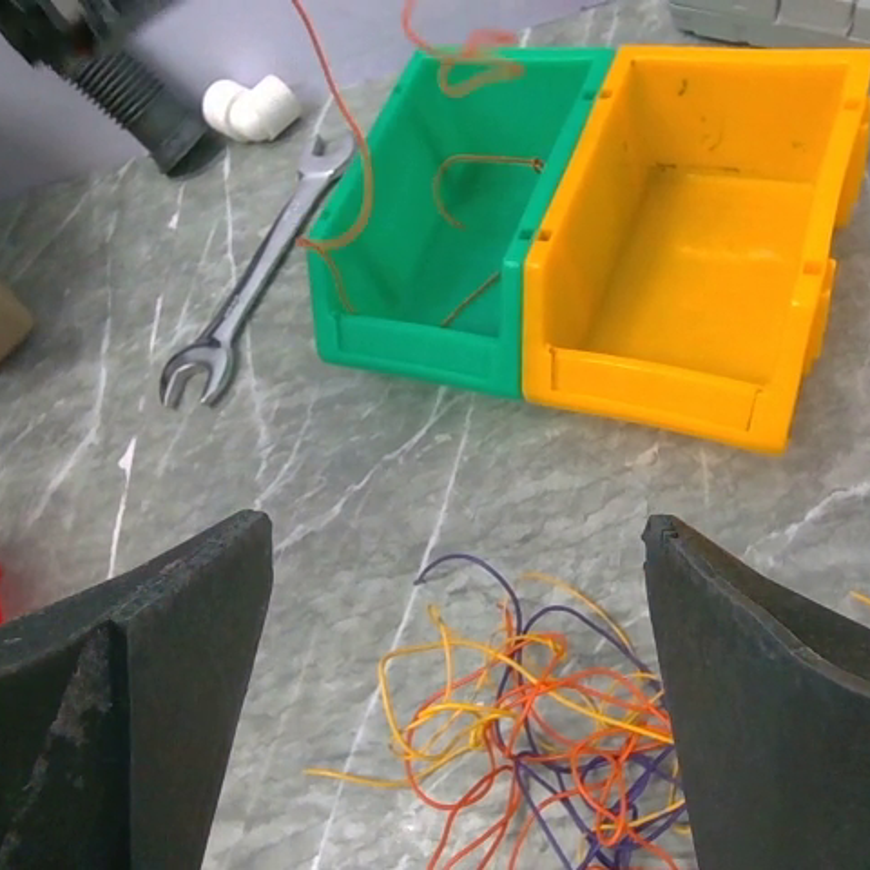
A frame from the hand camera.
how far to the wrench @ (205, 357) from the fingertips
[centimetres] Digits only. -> 38.0
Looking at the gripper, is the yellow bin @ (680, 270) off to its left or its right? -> right
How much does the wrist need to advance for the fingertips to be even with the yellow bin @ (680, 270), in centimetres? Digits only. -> 24.9
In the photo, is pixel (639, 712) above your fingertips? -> no
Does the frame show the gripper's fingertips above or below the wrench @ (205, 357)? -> below
